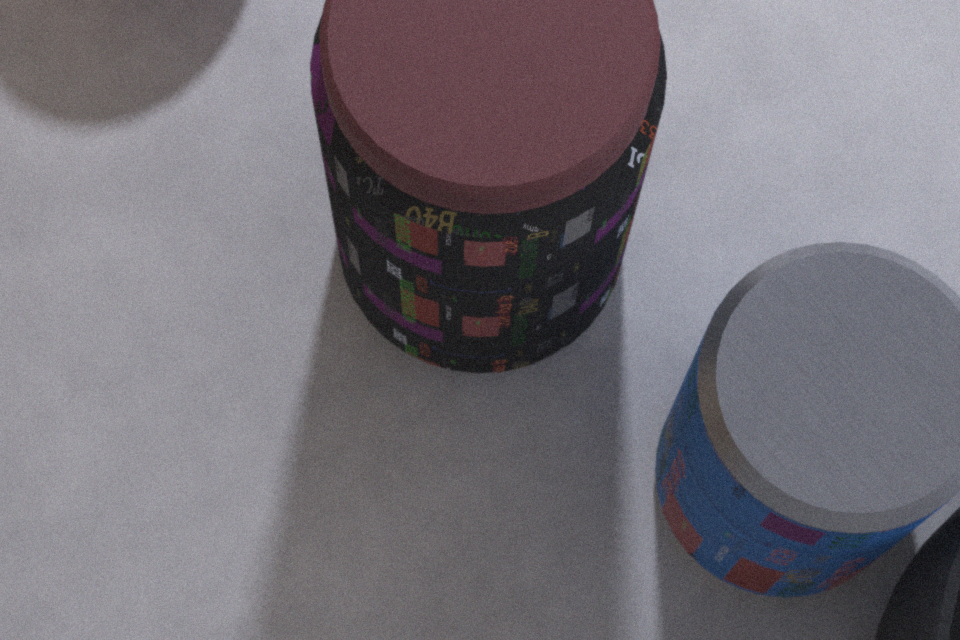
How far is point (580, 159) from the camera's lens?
443 millimetres

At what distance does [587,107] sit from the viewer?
447 millimetres

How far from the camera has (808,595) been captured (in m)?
0.564

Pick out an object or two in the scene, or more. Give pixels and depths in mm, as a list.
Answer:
- jar (485, 165): 443 mm

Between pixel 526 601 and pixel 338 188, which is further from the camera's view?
pixel 526 601

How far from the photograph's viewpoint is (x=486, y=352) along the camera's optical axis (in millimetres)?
554

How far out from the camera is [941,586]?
477mm

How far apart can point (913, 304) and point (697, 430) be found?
62 mm

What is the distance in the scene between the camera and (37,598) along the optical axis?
0.560 meters

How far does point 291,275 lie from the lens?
0.590m

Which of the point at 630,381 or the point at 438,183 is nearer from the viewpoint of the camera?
the point at 438,183

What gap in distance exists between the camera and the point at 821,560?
0.499 m

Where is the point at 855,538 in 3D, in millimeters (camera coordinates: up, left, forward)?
(-53, -92, 469)

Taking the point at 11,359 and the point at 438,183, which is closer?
the point at 438,183

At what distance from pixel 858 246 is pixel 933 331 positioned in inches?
1.12

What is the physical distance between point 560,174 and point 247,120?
0.189 metres

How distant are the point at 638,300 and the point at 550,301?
0.247 ft

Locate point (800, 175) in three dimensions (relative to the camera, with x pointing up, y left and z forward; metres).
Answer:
(0.045, -0.100, 0.602)
